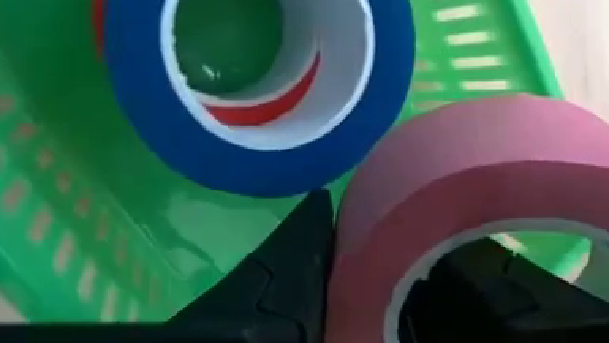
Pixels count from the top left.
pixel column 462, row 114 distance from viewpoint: 3.3 in.
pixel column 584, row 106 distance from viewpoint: 8.2 in.
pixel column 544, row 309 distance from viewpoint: 2.5 in.
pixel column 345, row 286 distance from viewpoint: 3.2 in.
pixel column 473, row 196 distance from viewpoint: 2.9 in.
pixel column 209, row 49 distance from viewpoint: 5.6 in.
